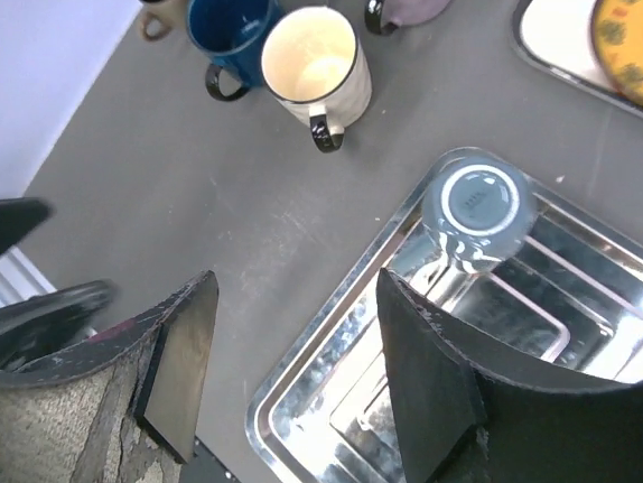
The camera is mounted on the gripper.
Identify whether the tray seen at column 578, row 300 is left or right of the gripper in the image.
Right!
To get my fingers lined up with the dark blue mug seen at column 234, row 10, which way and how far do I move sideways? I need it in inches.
2.8 inches left, more or less.
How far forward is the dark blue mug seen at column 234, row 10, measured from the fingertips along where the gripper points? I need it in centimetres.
About 37.8 centimetres along the axis.
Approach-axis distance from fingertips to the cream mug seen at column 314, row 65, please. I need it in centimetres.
Roughly 30.4 centimetres ahead of the tips.
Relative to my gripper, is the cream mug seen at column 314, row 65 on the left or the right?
right
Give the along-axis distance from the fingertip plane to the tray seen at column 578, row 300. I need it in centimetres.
Around 9.9 centimetres forward.
